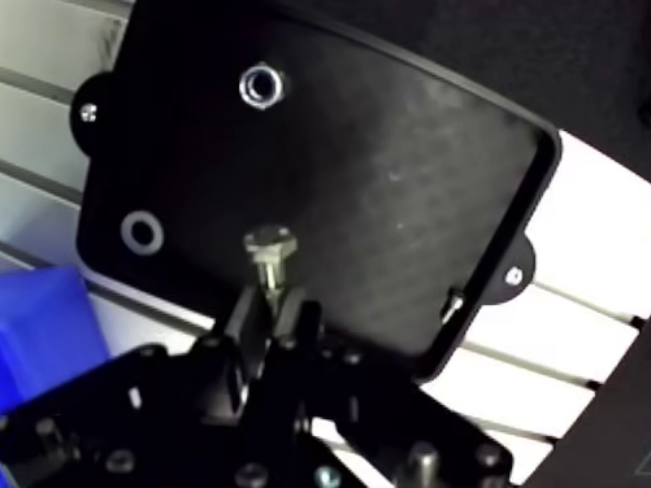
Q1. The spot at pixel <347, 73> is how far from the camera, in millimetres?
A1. 206 mm.

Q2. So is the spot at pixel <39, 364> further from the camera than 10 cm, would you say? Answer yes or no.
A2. Yes.

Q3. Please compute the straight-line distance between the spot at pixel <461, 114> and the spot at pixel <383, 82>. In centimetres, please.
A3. 3.8 cm.

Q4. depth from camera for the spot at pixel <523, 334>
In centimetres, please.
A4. 25.7 cm.

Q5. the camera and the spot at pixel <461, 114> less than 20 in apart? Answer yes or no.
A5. Yes.

